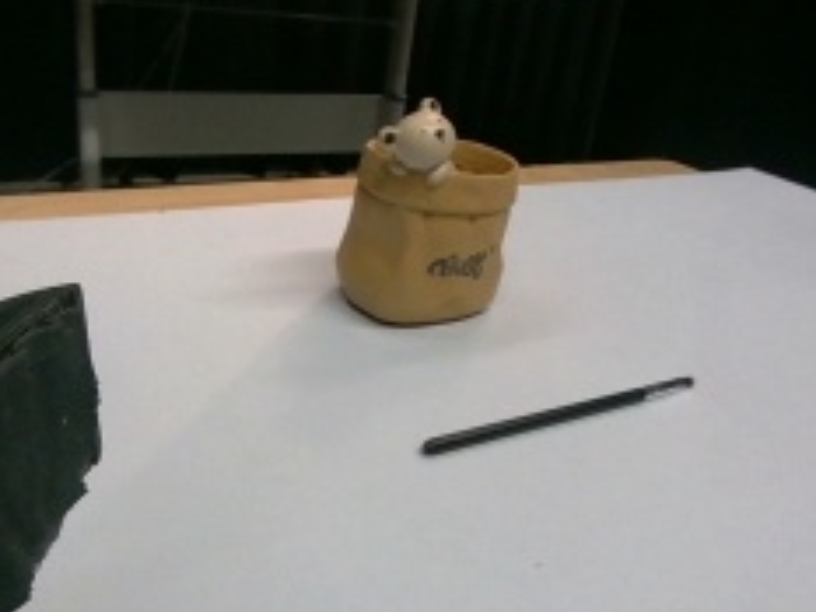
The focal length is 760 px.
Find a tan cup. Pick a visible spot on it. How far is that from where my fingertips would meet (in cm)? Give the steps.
Where the fingertips would meet: at (460, 341), depth ≈ 11.4 cm
Tan cup: at (418, 257), depth ≈ 35.5 cm
Ahead = object depth - fingertip depth = 35.5 - 11.4 = 24.1 cm
Right of the fingertips ≈ 0.1 cm
Down from the fingertips ≈ -2.3 cm
Distance = √(ahead² + right² + down²) = √(24.1² + 0.1² + (-2.3)²) = 24.2 cm
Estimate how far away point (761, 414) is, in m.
0.341
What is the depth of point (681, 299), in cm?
45.0
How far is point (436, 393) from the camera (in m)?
0.321
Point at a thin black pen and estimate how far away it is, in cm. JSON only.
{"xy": [562, 414], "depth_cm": 31.4}
